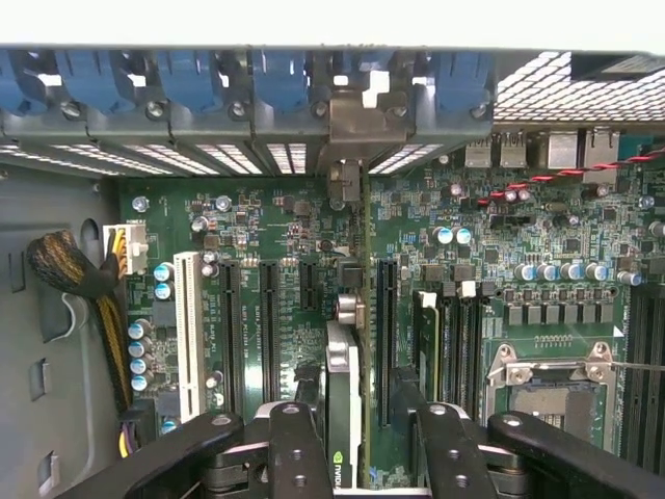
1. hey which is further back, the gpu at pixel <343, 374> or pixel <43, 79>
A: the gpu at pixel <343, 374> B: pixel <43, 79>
A: the gpu at pixel <343, 374>
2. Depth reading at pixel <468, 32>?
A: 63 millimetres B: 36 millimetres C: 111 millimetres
A: 63 millimetres
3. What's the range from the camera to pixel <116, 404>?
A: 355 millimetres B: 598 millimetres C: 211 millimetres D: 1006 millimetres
C: 211 millimetres
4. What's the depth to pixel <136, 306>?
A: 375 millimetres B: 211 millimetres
B: 211 millimetres
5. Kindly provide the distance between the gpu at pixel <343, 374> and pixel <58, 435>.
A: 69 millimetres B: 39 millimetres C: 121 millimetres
C: 121 millimetres
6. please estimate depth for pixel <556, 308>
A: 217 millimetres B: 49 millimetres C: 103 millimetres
A: 217 millimetres
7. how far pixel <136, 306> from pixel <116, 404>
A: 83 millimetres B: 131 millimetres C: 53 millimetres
C: 53 millimetres
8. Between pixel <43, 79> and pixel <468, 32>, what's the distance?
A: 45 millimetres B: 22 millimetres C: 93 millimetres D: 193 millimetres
C: 93 millimetres
